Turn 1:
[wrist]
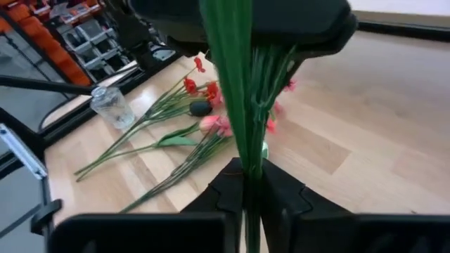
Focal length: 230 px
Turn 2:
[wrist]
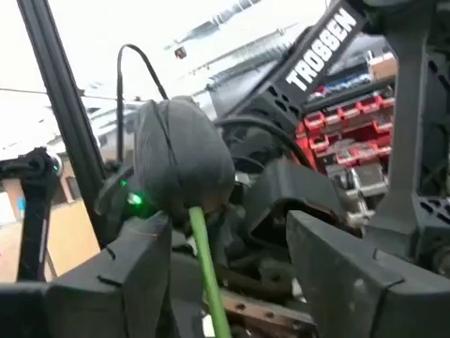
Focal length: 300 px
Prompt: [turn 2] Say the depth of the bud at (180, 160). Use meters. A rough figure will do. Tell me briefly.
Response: Close to 0.10 meters.

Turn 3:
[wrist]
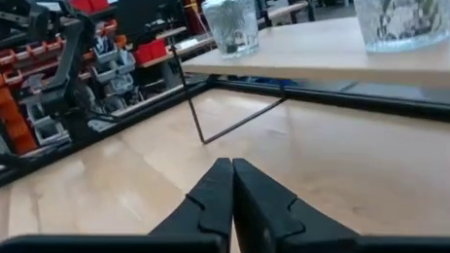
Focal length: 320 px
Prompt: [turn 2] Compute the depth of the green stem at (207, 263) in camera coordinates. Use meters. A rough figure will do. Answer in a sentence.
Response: I'd say 0.10 meters.

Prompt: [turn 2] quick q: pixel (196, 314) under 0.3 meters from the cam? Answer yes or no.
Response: yes

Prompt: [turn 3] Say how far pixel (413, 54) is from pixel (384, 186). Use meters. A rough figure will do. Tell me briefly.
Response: Estimated: 0.16 meters.

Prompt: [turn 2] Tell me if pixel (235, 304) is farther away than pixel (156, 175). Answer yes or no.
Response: yes

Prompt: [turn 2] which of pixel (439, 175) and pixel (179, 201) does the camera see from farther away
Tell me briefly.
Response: Pixel (439, 175).

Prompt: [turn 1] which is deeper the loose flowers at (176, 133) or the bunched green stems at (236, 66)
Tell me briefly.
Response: The loose flowers, by depth.

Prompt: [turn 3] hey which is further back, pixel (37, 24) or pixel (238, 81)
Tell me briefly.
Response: Probably pixel (238, 81).

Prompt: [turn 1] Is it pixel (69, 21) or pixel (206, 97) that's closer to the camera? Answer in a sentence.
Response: Pixel (206, 97) is the nearer one.

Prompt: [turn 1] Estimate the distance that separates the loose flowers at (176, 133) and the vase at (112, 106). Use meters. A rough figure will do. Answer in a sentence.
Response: That's roughly 0.17 meters.

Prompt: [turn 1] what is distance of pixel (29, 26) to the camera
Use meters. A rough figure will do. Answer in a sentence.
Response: That's 1.92 meters.

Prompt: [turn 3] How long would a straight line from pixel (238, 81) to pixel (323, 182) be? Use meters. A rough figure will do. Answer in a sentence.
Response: The distance is about 0.48 meters.

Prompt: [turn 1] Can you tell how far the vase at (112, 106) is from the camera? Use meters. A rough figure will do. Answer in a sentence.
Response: I'd say 0.51 meters.

